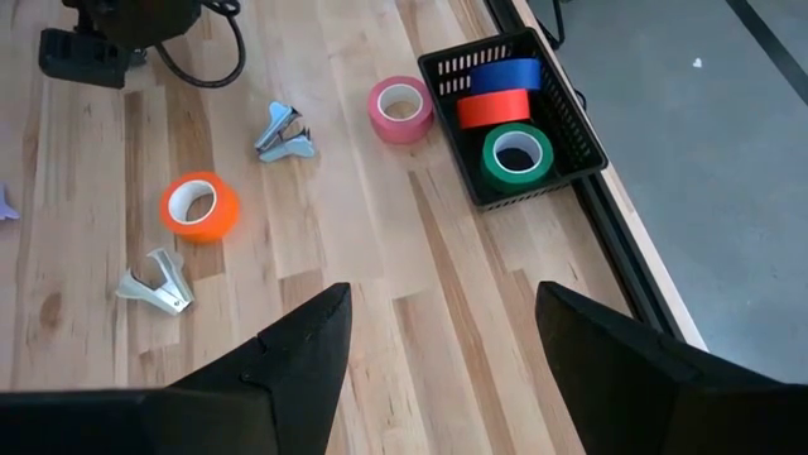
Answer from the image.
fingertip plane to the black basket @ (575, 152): 25.6 cm
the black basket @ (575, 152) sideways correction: right by 13.1 cm
